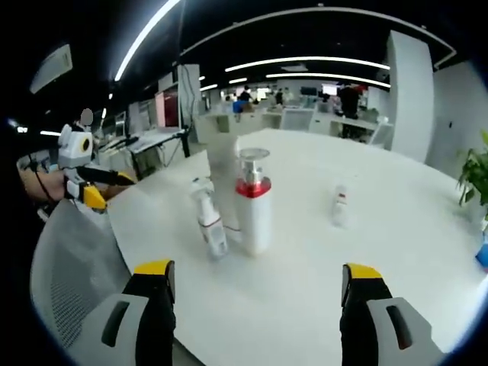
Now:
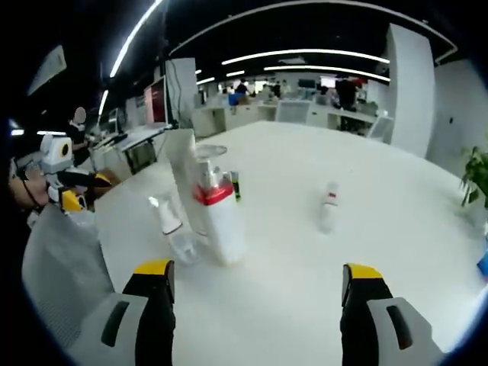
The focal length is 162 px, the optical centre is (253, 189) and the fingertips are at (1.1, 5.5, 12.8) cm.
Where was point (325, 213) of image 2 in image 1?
[338, 210]
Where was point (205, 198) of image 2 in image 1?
[250, 192]
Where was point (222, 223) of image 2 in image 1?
[258, 217]
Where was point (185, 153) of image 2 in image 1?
[228, 154]
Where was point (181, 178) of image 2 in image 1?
[222, 175]
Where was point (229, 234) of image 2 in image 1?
[262, 227]
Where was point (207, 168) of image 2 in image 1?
[252, 167]
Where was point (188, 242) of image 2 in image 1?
[223, 235]
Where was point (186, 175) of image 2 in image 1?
[227, 173]
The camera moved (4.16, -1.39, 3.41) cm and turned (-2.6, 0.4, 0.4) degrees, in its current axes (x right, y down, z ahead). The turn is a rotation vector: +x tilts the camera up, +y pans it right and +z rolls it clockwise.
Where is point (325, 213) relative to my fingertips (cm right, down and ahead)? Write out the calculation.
Same point in image 1: (338, 210)
Lens distortion: too large to triangulate
Depth by eye ≈ 27.4 cm
Right of the camera ≈ 13.3 cm
Down from the camera ≈ 4.4 cm
From the fingertips = (right, down, depth) - fingertips = (13.3, 4.4, 27.4) - (1.1, 5.5, 12.8) = (12.2, -1.1, 14.6) cm
If I closed now, would that point be between the fingertips? no
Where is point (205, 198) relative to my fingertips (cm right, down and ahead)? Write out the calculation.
Same point in image 1: (250, 192)
Lens distortion: small
Without the rotation = (250, 192) rotated by (2.6, -0.4, -0.4) degrees = (249, 185)
Shift in x = 249 - 205 = 44 px
Pixels from centre = 249 - 253 = -4 px
Depth = (focal length * move right - pixels from centre * move ahead) / shift = (162 * 4.16 - (-4) * 3.41) / 44 = (673.92 - (-13.64)) / 44 = 687.56 / 44 = 15.6 cm
Right of the camera ≈ -4.8 cm
Down from the camera ≈ 0.9 cm
From the fingertips = (right, down, depth) - fingertips = (-4.8, 0.9, 15.6) - (1.1, 5.5, 12.8) = (-5.9, -4.6, 2.8) cm
If I closed now, would that point be between the fingertips? no
